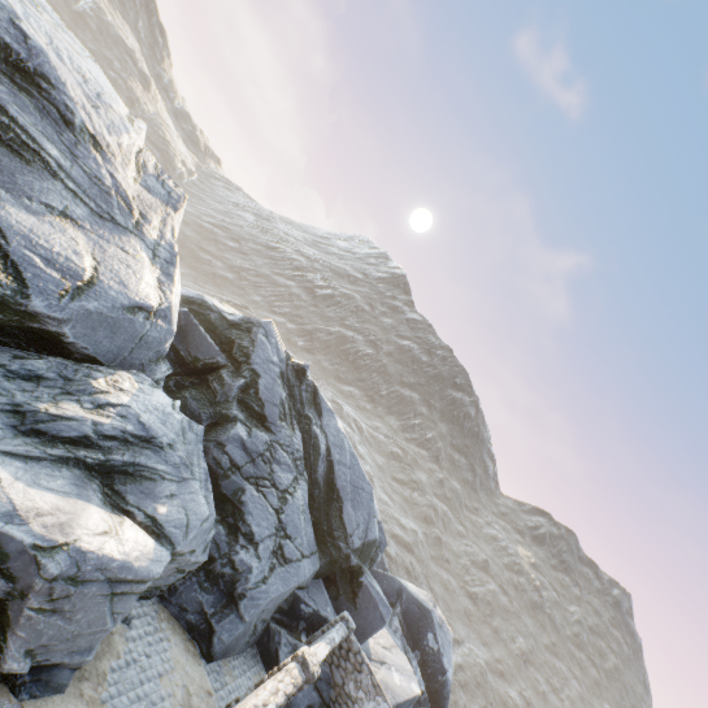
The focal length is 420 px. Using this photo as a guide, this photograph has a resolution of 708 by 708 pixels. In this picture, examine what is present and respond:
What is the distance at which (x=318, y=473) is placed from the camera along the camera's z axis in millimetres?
18116

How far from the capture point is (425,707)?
61.8 ft

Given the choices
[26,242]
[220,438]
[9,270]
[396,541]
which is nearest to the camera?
[9,270]

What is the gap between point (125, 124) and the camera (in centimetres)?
1437

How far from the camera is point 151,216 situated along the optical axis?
45.8ft

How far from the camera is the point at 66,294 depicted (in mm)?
9145

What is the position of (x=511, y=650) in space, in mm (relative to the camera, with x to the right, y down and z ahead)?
(21005, 39778, 53353)

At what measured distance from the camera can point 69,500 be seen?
776cm

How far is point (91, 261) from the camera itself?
10.5m

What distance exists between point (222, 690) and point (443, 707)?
15.3 metres

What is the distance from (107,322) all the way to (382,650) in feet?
59.5

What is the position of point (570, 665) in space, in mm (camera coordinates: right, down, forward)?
(36662, 52903, 67257)

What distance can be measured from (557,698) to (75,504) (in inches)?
2890

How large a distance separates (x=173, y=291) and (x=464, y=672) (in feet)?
149

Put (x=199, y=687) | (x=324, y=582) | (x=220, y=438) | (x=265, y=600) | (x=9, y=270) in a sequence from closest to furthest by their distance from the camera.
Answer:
(x=9, y=270), (x=199, y=687), (x=265, y=600), (x=220, y=438), (x=324, y=582)

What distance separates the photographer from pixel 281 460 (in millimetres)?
16087

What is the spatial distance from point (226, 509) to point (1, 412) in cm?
715

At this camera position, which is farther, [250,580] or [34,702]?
[250,580]

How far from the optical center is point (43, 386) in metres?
9.12

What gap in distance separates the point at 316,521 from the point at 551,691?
61601mm

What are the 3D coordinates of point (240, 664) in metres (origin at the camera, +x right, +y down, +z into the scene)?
(-3.70, 10.16, 12.98)

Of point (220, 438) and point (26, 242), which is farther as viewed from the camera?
point (220, 438)

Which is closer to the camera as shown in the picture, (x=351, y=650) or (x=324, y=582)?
(x=351, y=650)
